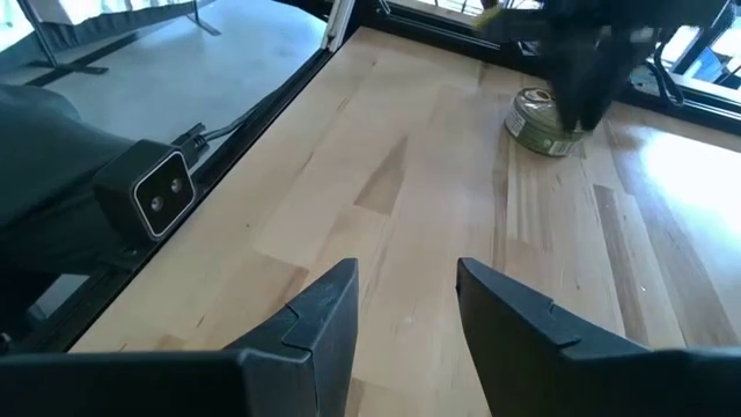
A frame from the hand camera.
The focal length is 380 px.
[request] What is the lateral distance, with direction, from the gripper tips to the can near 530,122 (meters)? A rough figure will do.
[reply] 0.14m right
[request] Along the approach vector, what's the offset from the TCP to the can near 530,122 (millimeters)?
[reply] ~296mm
